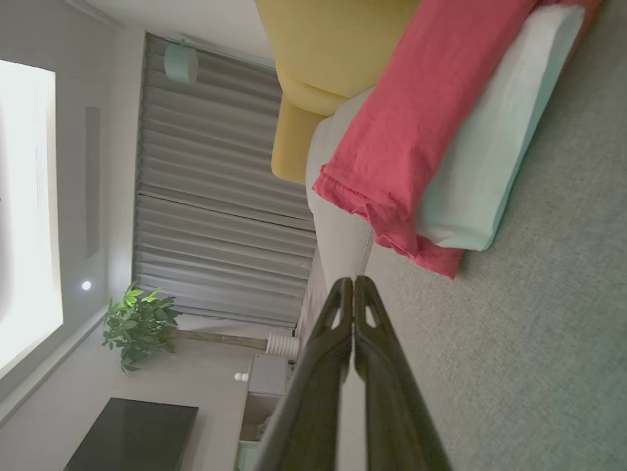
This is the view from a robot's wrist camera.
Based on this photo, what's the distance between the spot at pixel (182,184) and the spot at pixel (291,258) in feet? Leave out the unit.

4.7

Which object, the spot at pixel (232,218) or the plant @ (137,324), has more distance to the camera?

spot at pixel (232,218)

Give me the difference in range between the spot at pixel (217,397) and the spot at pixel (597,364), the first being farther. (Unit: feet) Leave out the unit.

9.5

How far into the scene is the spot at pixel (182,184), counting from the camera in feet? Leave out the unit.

12.2

